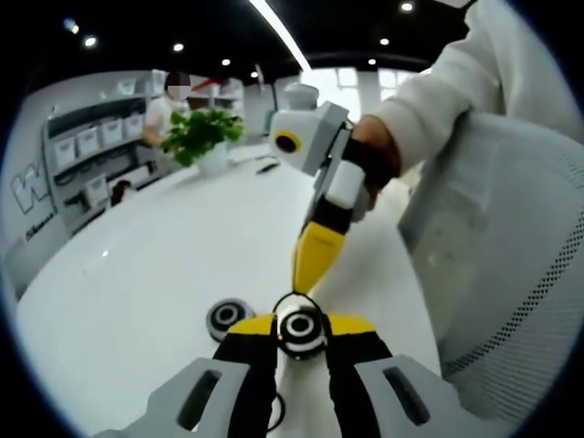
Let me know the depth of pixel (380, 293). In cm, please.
16.5 cm
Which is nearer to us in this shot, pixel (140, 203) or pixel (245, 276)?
pixel (245, 276)
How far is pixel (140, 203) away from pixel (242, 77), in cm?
528.6 cm
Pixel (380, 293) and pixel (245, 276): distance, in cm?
14.5 cm
